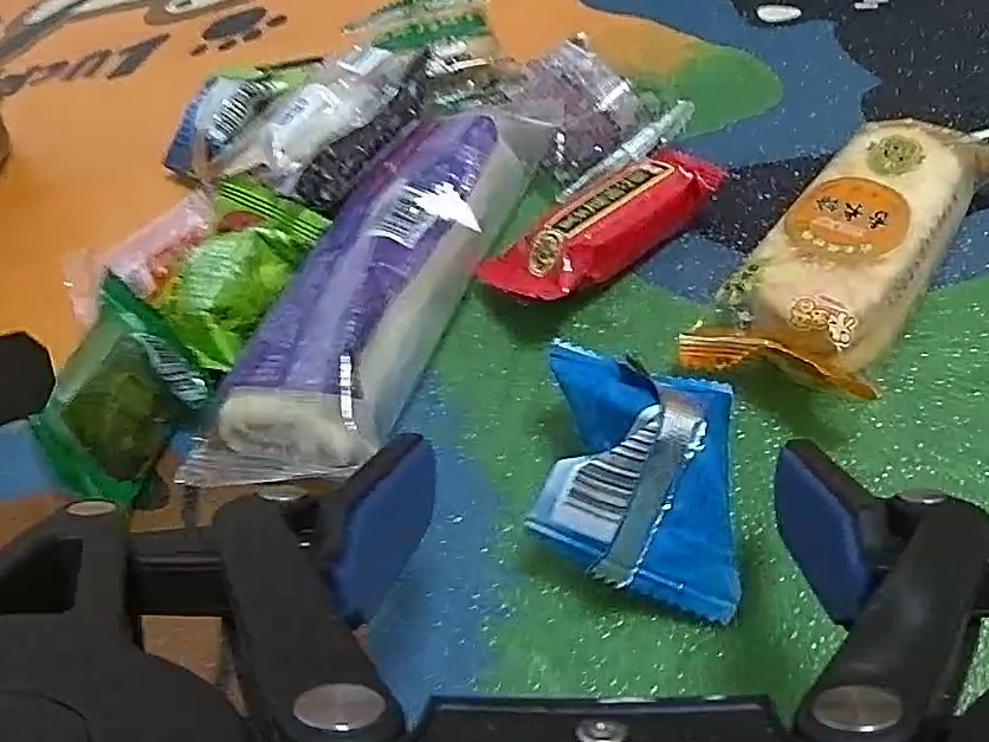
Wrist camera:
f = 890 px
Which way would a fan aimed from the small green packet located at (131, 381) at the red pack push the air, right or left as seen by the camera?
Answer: right
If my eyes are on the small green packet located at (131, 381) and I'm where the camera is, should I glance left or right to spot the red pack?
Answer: right
